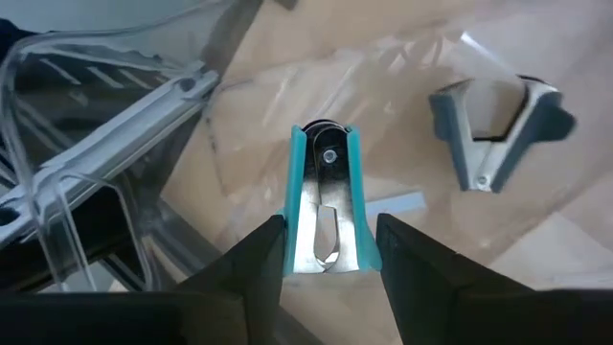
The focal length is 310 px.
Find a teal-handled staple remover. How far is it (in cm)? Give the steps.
Location: (324, 172)
Edges: (327, 119), (333, 272)
Size in pixels = √((333 - 327)² + (272 - 119)²) = 153 px
Real size ≈ 4.9 cm
Depth = focal length × real size / size in pixels = 310 × 4.9 / 153 = 9.9 cm
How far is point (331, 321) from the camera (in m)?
0.216
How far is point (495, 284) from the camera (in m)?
0.061
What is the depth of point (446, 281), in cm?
6.4
